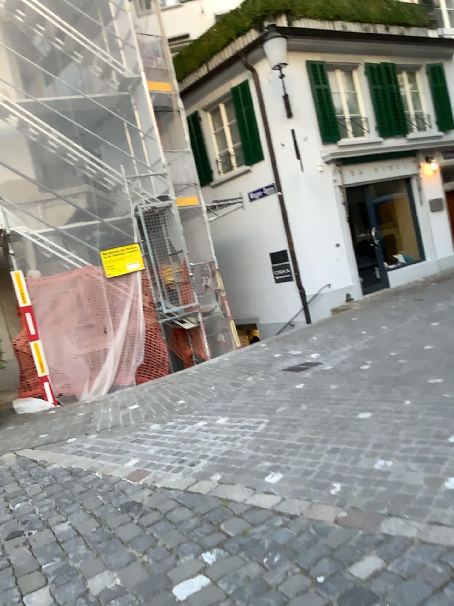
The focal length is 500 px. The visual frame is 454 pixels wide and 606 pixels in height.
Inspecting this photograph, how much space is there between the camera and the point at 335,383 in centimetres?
491

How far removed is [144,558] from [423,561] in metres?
1.36

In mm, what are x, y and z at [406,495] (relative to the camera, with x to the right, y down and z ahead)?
(945, 1036, 2625)

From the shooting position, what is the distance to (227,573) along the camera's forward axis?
7.61ft

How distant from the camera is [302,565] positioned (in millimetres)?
2252

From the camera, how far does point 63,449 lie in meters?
4.82

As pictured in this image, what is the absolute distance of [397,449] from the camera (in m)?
3.16

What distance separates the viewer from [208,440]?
415 cm

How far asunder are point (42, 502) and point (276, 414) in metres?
1.99

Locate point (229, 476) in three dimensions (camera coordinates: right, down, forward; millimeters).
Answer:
(23, 1204, 3373)

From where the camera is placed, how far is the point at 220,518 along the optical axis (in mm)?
2840

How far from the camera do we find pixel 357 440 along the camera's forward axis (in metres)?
3.45

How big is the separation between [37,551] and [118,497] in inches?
26.2

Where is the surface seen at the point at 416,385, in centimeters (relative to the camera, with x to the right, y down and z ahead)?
(164, 77, 433)

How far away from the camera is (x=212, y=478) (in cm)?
339
